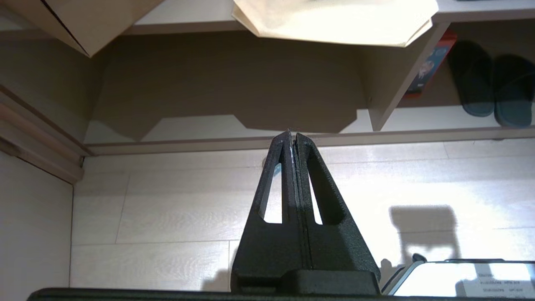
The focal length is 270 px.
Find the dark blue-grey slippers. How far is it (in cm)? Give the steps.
Pixel: (488, 90)
Edge pixels: (454, 83), (491, 73)
Size in the image = sqrt((491 - 454)**2 + (83 - 73)**2) = 38 px
Real size ~ 10.5 cm
Depth = focal length * real size / size in the image = 270 * 10.5 / 38 = 74.6 cm
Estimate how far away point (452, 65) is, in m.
0.815
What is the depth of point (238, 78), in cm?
80.8
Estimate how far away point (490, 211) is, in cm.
70.5
